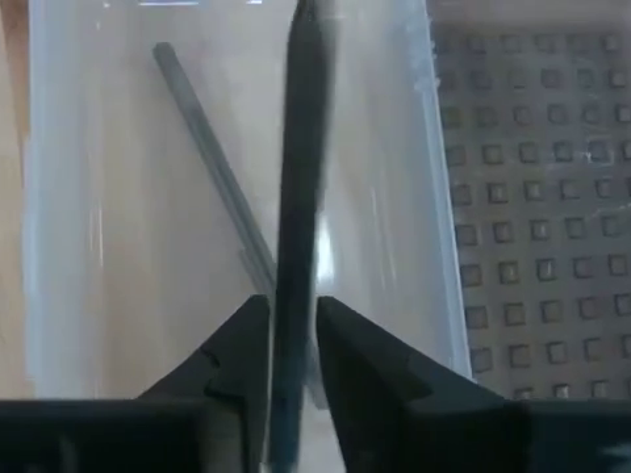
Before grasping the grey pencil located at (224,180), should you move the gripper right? Nope
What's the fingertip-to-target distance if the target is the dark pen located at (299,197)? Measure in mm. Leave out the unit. 31
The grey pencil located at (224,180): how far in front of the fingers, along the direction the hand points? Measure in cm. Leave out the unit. 7.0
